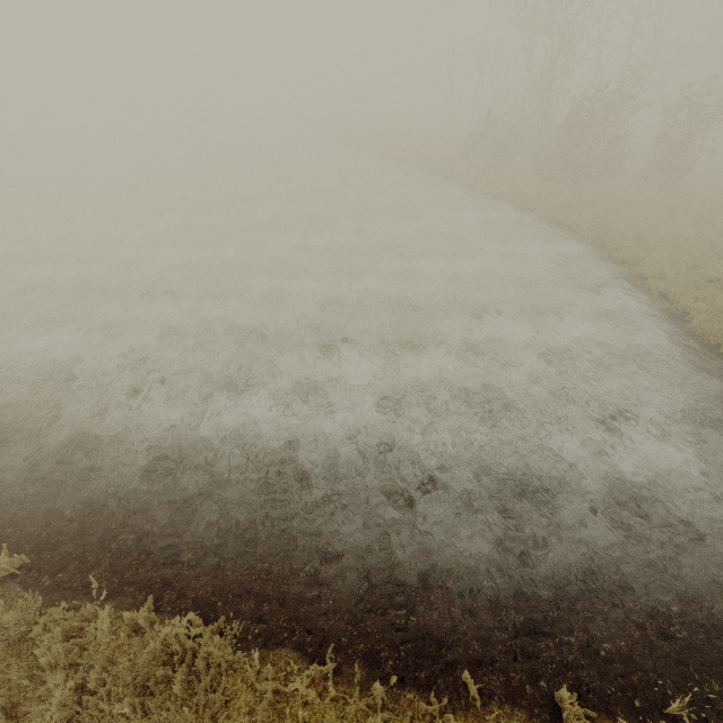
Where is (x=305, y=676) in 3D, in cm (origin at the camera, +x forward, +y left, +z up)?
(457, 71, -397)

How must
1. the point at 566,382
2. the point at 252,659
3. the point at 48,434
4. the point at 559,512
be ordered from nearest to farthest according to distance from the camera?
the point at 252,659 → the point at 559,512 → the point at 48,434 → the point at 566,382

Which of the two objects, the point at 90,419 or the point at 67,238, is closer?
the point at 90,419

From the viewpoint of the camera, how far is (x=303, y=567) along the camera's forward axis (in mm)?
5867

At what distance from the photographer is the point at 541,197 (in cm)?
2041

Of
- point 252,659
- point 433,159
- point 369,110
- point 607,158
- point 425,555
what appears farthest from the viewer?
point 369,110

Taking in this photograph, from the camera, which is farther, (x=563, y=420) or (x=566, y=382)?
(x=566, y=382)

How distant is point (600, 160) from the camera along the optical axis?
2205 centimetres

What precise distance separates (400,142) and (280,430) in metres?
34.6

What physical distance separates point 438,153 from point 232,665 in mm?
34884

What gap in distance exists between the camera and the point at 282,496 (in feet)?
22.6

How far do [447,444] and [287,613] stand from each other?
438 cm

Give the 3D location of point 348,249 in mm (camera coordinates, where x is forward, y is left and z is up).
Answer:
(17250, 620, 5364)

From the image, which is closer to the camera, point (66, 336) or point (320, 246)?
point (66, 336)

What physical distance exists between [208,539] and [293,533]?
1445mm

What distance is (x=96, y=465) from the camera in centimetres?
740

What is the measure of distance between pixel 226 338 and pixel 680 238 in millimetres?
19918

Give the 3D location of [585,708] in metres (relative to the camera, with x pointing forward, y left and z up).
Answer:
(4.42, -2.74, -4.25)

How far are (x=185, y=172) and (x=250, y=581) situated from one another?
32477 mm

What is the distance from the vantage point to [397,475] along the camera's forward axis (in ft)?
23.9

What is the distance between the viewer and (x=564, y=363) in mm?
10242

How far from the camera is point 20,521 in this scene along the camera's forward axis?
646 centimetres

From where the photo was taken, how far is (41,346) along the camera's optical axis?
1073 centimetres
